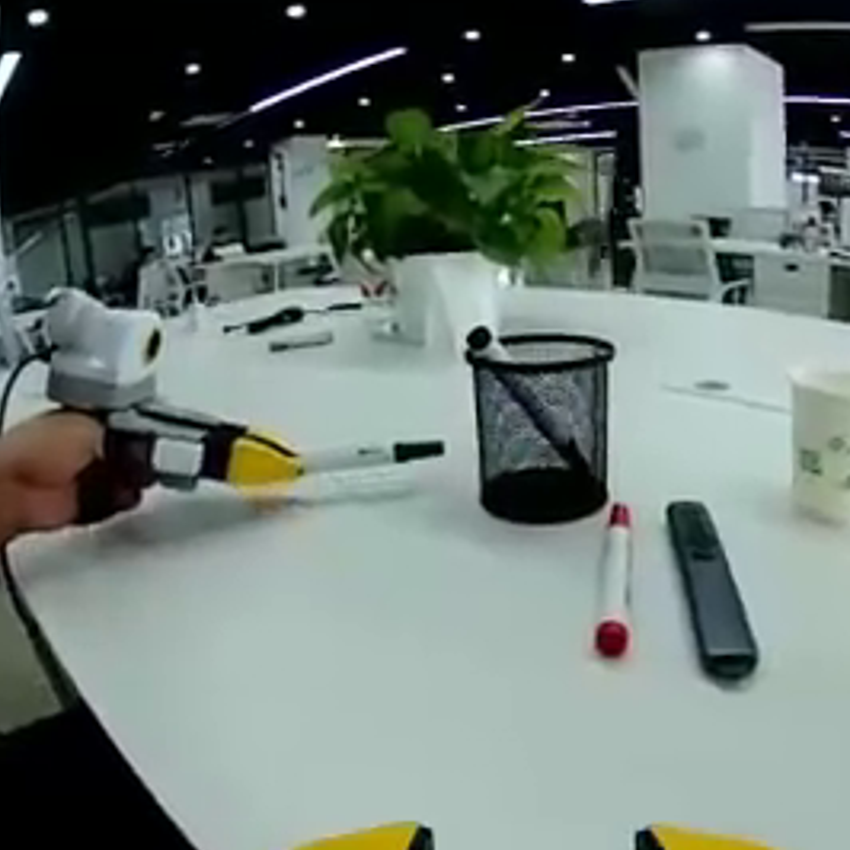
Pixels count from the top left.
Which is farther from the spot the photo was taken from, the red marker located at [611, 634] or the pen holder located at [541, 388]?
The pen holder, by depth.

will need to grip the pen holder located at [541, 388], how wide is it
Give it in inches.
About 2.9 inches across.

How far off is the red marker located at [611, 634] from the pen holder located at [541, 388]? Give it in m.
~0.150 meters

